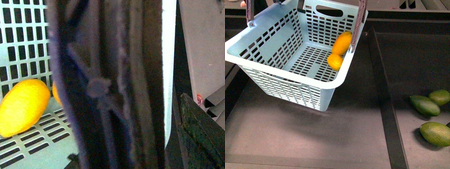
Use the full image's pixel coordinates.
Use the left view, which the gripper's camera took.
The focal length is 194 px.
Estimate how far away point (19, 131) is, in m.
0.28
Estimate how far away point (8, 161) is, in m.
0.24
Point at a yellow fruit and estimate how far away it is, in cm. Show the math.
Pixel: (22, 108)
Edge pixels: (6, 93), (36, 122)
Apparent size = √((36 - 6)² + (122 - 93)²) = 42 px
Real size ≈ 6.0 cm
Distance = focal length × real size / apparent size = 194 × 6.0 / 42 = 27.7 cm
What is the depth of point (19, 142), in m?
0.27
